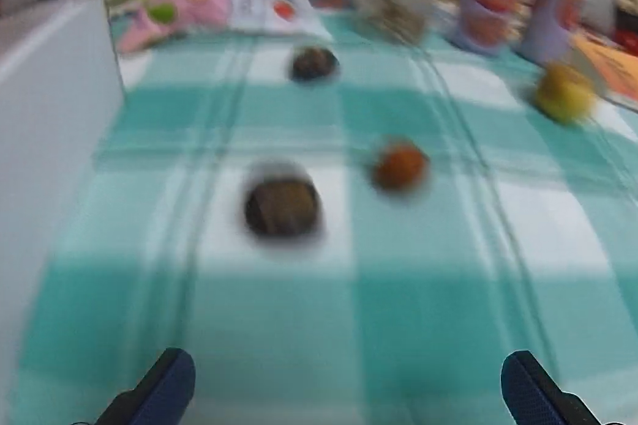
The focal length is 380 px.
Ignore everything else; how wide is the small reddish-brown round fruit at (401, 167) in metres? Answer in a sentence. In reality, the small reddish-brown round fruit at (401, 167) is 0.026 m wide.
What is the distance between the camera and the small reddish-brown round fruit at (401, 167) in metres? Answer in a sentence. The small reddish-brown round fruit at (401, 167) is at a depth of 0.202 m.
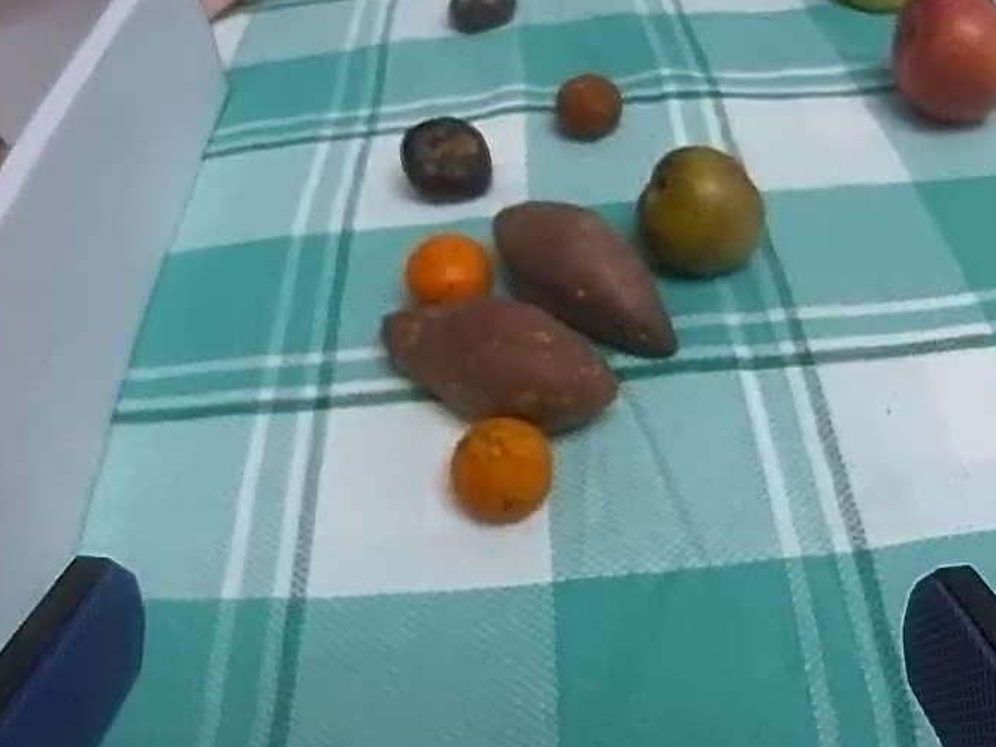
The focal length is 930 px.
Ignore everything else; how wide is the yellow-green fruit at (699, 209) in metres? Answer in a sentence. In reality, the yellow-green fruit at (699, 209) is 0.047 m wide.
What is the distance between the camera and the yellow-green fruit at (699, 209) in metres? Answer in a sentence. The yellow-green fruit at (699, 209) is at a depth of 0.331 m.
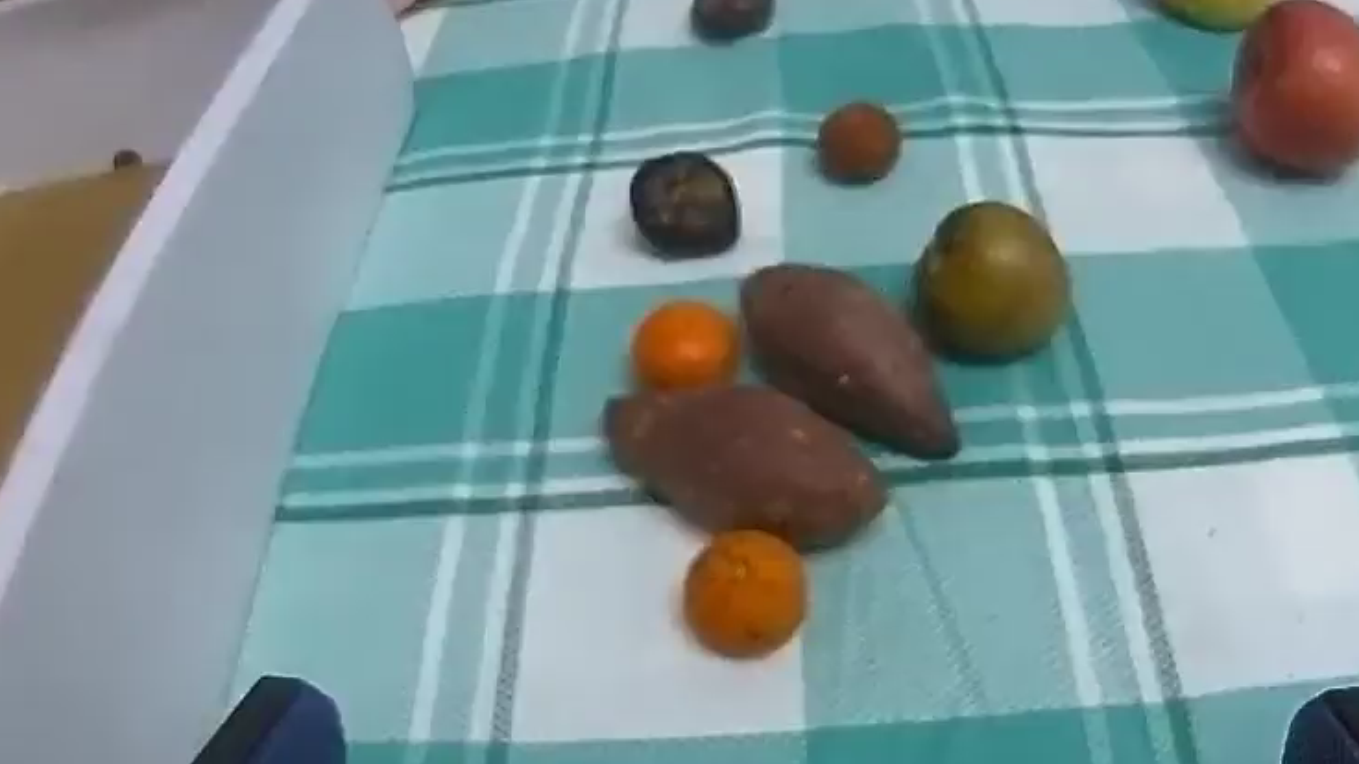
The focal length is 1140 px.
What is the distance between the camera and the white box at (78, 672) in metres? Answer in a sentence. The white box at (78, 672) is at a depth of 0.217 m.
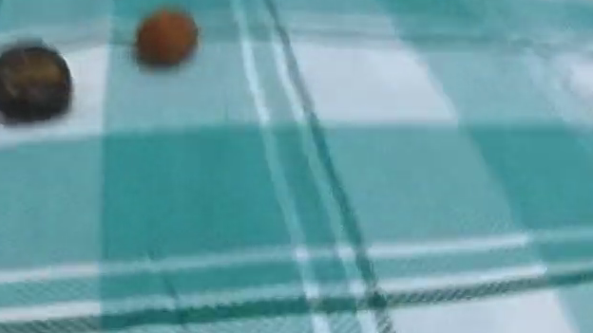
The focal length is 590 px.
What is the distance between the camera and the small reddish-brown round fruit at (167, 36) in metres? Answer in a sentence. The small reddish-brown round fruit at (167, 36) is at a depth of 0.275 m.
